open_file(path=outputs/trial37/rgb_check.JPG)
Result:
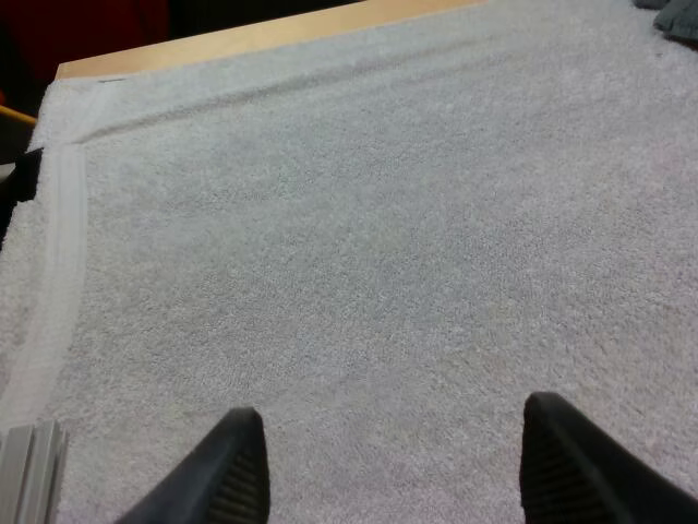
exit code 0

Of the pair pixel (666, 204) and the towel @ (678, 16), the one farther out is the towel @ (678, 16).
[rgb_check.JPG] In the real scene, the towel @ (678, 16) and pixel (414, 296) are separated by 11.3 inches, point to point.
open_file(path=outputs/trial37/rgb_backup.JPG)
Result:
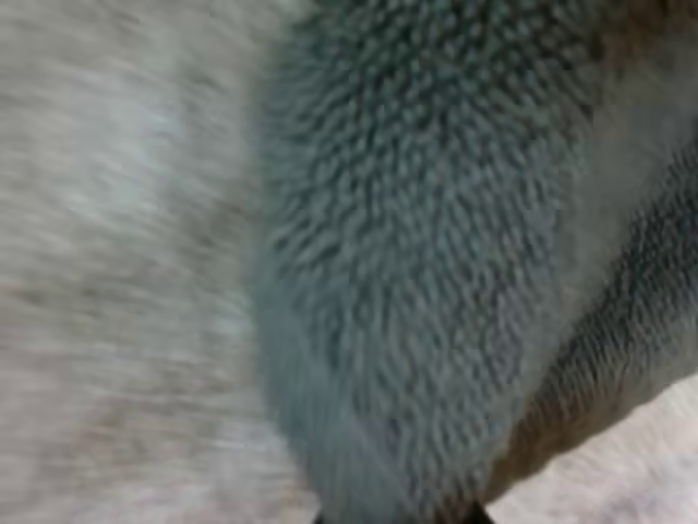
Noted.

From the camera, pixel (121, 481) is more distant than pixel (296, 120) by 1.1 inches.
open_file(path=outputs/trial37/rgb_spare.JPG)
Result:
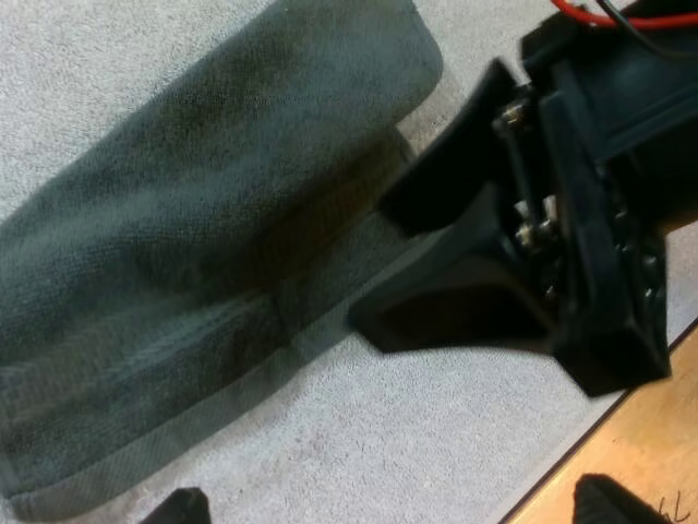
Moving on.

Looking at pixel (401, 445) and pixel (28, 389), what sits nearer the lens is pixel (28, 389).
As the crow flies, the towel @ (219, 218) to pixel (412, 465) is 6.2 inches.
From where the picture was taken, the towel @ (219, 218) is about 11.9 inches away.
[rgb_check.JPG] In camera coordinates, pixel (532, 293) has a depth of 13.3 inches.
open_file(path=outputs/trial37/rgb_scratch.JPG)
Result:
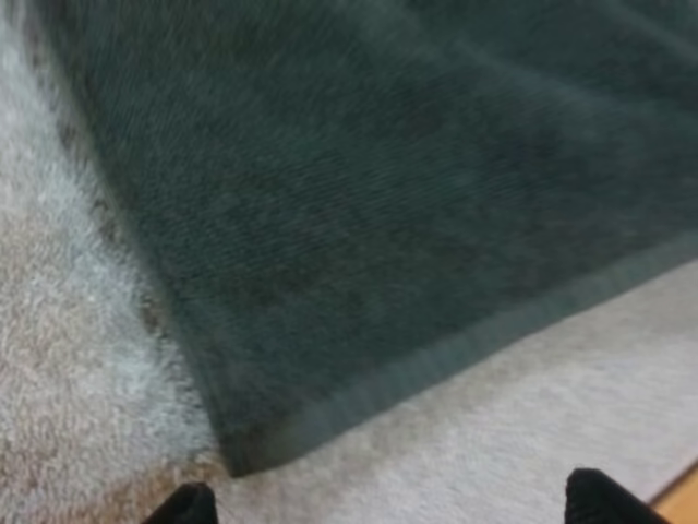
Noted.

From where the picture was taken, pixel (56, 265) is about 7.1 inches away.
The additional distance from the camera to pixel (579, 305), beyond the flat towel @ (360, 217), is 1.7 inches.
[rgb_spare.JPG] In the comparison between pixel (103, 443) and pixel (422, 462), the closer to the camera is pixel (103, 443).
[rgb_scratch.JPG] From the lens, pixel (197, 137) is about 7.9 inches away.
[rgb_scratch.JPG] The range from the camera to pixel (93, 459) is 7.0 inches.
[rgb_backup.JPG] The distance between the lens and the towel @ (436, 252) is 4.4 inches.
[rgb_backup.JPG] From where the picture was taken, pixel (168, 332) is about 4.7 inches away.
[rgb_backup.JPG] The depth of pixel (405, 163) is 4.1 inches.
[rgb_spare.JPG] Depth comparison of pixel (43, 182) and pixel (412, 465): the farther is pixel (412, 465).
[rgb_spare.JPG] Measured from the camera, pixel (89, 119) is 12.2 inches away.
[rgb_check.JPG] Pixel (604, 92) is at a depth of 17.0 inches.
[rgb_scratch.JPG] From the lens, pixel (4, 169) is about 7.0 inches away.
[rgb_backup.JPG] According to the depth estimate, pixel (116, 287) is 4.5 inches from the camera.
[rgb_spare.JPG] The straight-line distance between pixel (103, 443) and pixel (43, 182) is 4.6 inches.
